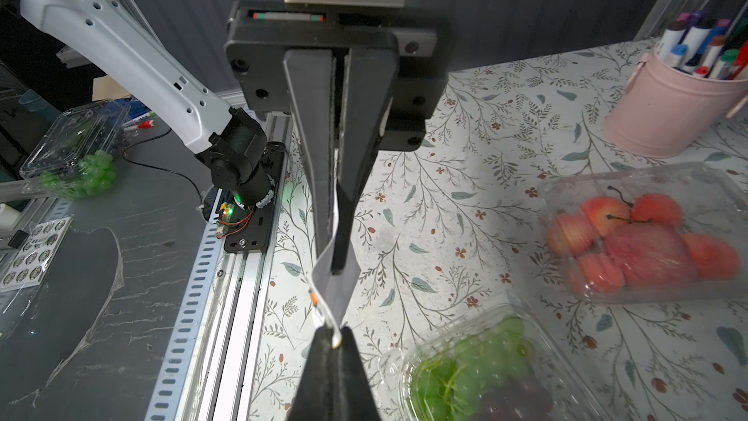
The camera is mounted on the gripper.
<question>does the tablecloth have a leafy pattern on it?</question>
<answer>yes, leaves and little sprigs</answer>
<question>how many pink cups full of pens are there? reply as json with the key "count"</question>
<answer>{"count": 1}</answer>
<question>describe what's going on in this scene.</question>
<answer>a dark gripper is holding a small pale scrap above a table with a floral cloth. clear plastic containers of fruit and a pink cup of pens sit on the right, while a white and black robot arm stands by metal rails on the left. beyond the rails there's a dark grey surface with another clear container holding something green.</answer>
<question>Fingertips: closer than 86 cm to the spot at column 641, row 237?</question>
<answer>Yep.</answer>
